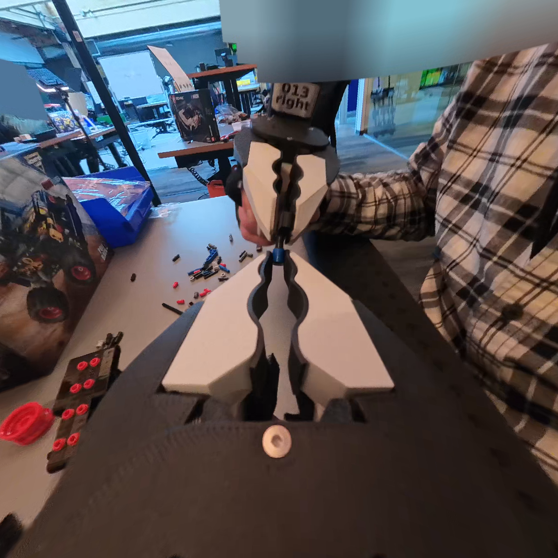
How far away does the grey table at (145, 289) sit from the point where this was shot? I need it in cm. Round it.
37
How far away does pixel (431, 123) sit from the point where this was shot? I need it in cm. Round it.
348
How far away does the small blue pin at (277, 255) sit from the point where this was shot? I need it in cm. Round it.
14
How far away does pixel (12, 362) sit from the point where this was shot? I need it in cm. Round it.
24
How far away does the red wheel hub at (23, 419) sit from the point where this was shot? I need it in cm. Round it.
22
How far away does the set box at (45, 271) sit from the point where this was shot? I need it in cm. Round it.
29
